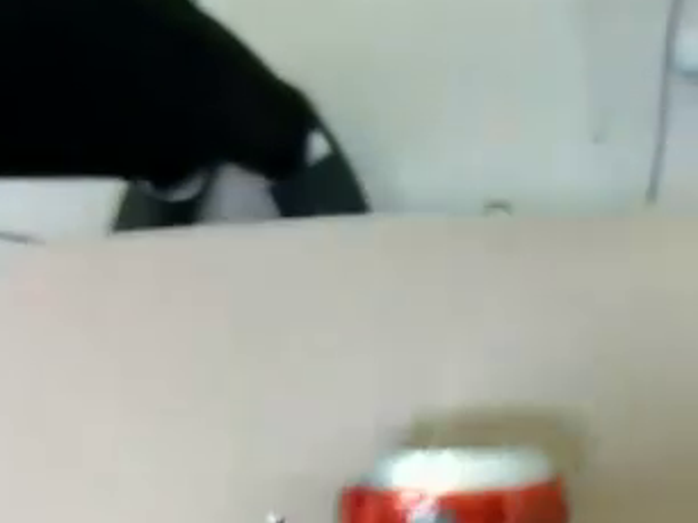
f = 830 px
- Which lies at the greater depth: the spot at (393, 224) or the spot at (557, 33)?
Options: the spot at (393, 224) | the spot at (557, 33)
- the spot at (557, 33)
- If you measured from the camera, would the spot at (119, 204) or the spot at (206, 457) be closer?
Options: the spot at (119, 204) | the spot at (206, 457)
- the spot at (206, 457)
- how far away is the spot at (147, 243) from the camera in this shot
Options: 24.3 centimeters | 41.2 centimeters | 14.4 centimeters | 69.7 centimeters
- 24.3 centimeters
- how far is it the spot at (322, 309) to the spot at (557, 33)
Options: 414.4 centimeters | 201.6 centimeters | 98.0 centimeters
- 98.0 centimeters
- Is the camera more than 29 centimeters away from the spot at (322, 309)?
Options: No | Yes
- No
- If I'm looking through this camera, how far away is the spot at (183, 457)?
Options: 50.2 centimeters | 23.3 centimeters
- 23.3 centimeters
